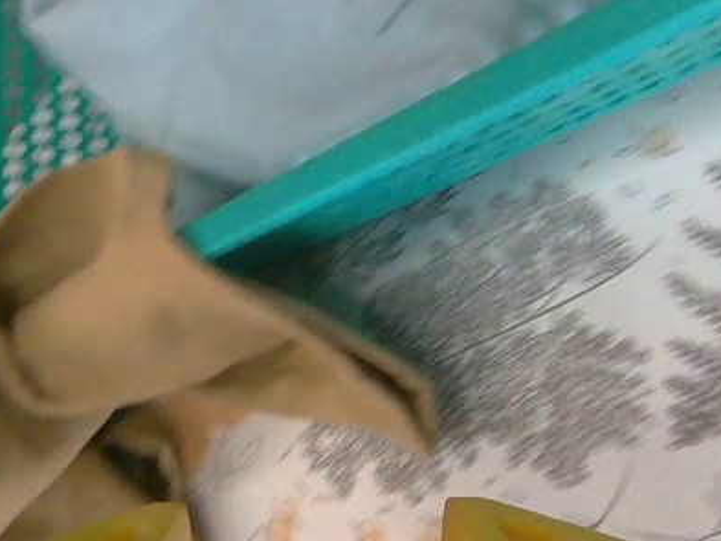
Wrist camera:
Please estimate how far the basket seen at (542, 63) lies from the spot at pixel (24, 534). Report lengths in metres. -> around 0.291 m
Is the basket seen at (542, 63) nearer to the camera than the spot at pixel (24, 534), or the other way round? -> the basket seen at (542, 63)
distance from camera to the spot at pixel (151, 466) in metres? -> around 0.354 m
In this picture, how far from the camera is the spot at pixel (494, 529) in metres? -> around 0.082 m
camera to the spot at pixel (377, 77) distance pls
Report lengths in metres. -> around 0.205 m
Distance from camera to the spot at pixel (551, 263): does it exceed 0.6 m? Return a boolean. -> false
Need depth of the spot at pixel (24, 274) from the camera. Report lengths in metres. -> around 0.259 m
